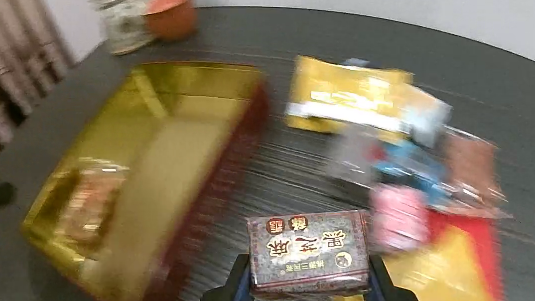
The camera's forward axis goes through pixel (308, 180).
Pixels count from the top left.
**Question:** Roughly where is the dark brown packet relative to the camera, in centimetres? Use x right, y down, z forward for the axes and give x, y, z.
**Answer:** (0.0, 2.4, 10.5)

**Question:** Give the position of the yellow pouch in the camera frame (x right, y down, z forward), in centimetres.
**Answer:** (8.1, 5.4, 17.1)

